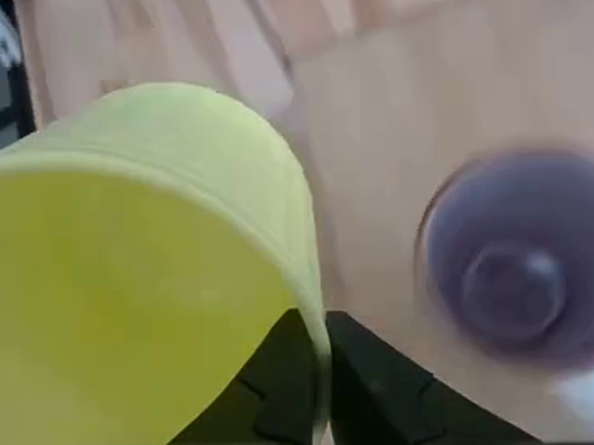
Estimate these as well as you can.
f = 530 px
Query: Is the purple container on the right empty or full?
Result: Empty
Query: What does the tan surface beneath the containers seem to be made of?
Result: Wood
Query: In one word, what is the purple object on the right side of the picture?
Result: Cup
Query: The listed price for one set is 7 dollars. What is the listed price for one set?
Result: The listed price for one set is 7 dollars.
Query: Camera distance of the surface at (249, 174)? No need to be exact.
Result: about 10 centimetres
